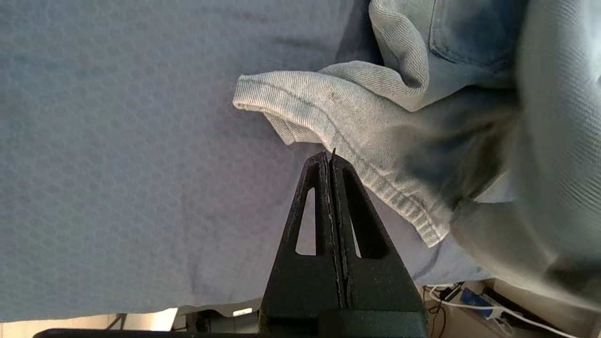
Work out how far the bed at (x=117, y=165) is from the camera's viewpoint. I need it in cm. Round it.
About 18 cm.
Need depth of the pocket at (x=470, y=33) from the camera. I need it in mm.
Its depth is about 232 mm.
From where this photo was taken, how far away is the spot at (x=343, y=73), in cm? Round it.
20 cm from the camera.
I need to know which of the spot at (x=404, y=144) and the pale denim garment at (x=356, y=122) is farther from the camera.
Looks like the spot at (x=404, y=144).
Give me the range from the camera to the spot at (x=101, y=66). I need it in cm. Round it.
It's roughly 17 cm from the lens.
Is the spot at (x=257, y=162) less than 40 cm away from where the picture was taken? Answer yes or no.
yes
